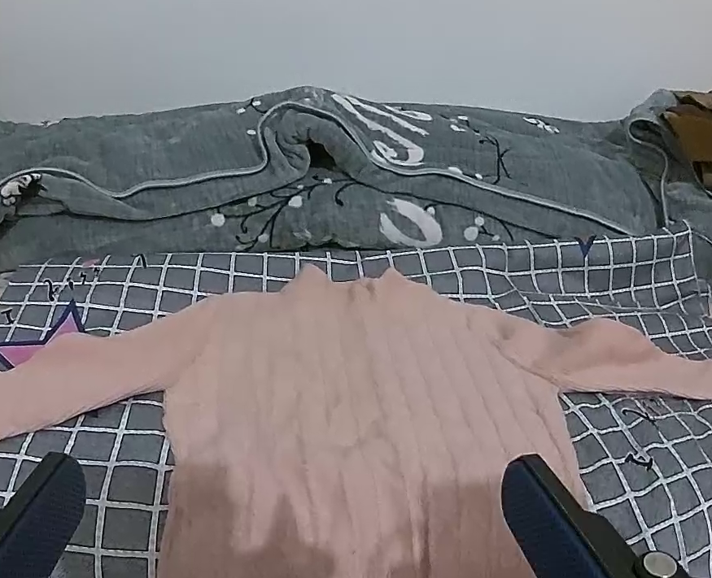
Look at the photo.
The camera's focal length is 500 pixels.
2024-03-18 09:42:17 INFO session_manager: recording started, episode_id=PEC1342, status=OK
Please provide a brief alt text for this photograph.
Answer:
A long-sleeved top lies spread out on a bed in front of a folded blanket.
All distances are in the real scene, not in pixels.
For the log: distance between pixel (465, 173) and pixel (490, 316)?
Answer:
Roughly 241 mm
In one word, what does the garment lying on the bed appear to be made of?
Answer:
Fabric
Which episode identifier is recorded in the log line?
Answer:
PEC1342
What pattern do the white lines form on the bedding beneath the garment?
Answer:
The white lines form a grid pattern.
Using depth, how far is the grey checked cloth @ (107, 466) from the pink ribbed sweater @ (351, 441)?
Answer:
Roughly 199 mm
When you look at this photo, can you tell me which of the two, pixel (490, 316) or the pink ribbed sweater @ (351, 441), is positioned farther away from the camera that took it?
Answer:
Pixel (490, 316)
